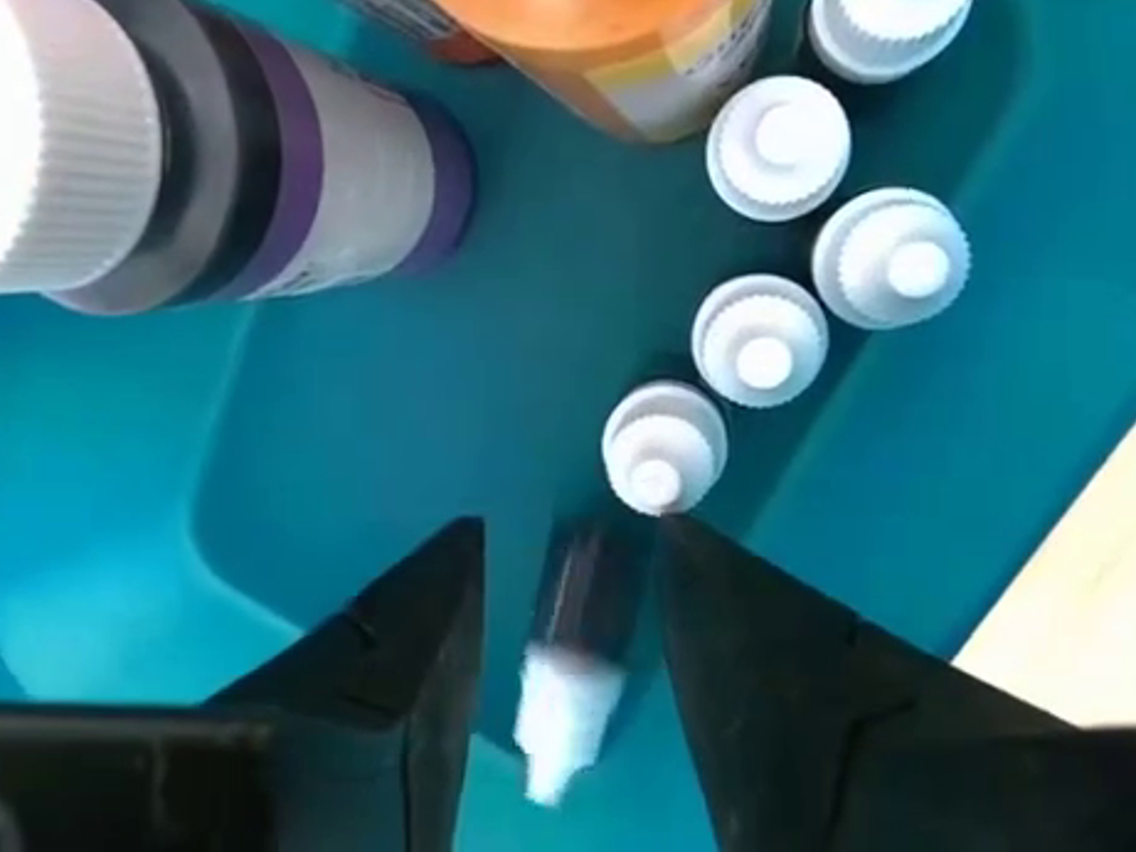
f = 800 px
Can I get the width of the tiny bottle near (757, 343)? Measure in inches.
around 0.7 inches

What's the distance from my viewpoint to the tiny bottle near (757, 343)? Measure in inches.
around 4.1 inches

